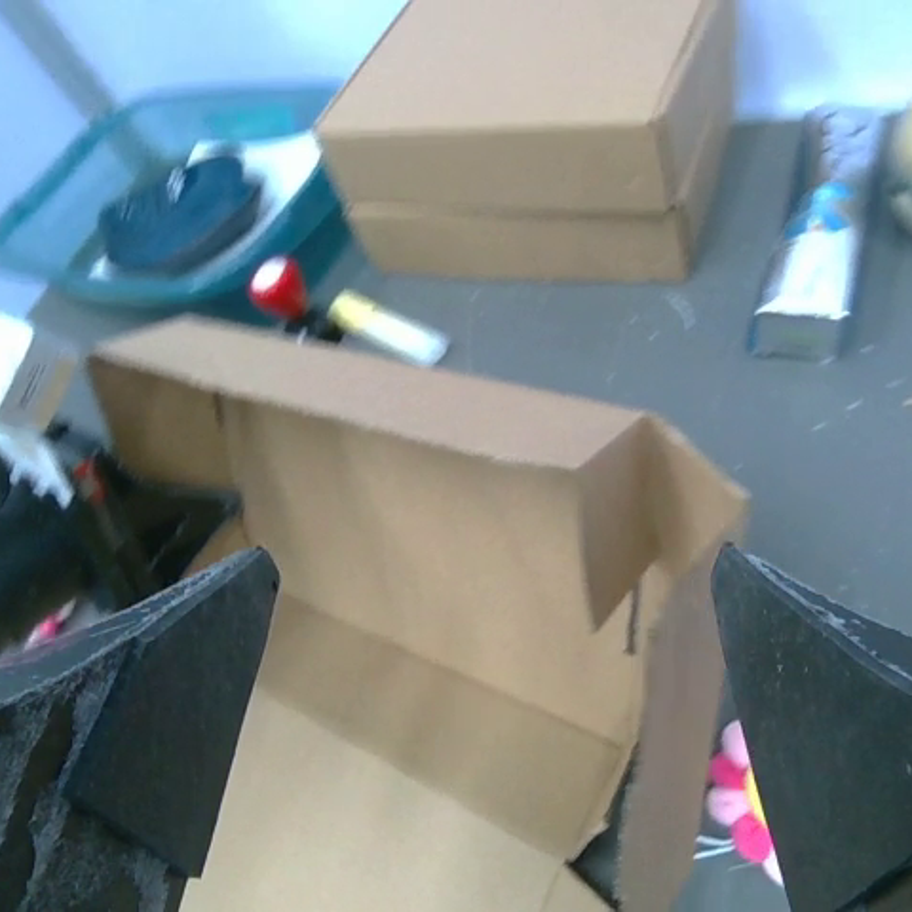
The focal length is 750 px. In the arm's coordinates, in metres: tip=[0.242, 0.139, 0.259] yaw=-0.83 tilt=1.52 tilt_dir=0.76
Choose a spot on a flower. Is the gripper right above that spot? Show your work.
Flower: pixel (732, 798)
Spot straight below the gripper: (662, 815)
Gap right in the picture ≈ 0.032 m
Gap up in the picture ≈ 0.003 m
Picture right, in the arm's axes = (cos(yaw), sin(yaw)) = (cos(-0.83), sin(-0.83)) = (0.675, -0.738)
Picture up, in the arm's axes = (-sin(yaw), cos(yaw)) = (0.738, 0.675)
Move = gap right * picture right + gap up * picture up = 0.032 * (0.675, -0.738) + 0.003 * (0.738, 0.675) = (0.024, -0.022) m
New position = tip + move = (0.242, 0.139) + (0.024, -0.022) = (0.266, 0.117) m
Length of the move = sqrt(0.024^2 + (-0.022)^2) = 0.033 m
Lined up (within 0.02 m)? 0.033 >= 0.02, so no
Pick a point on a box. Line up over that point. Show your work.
Box: pixel (496, 118)
Spot straight below the gripper: (662, 815)
Gap right in the picture ≈ -0.038 m
Gap up in the picture ≈ 0.378 m
Picture right, in the arm's axes = (cos(yaw), sin(yaw)) = (cos(-0.83), sin(-0.83)) = (0.675, -0.738)
Picture up, in the arm's axes = (-sin(yaw), cos(yaw)) = (0.738, 0.675)
Move = gap right * picture right + gap up * picture up = -0.038 * (0.675, -0.738) + 0.378 * (0.738, 0.675) = (0.253, 0.283) m
New position = tip + move = (0.242, 0.139) + (0.253, 0.283) = (0.495, 0.422) m
Length of the move = sqrt(0.253^2 + 0.283^2) = 0.380 m
Already lined up (within 0.02 m)? 0.380 >= 0.02, so no
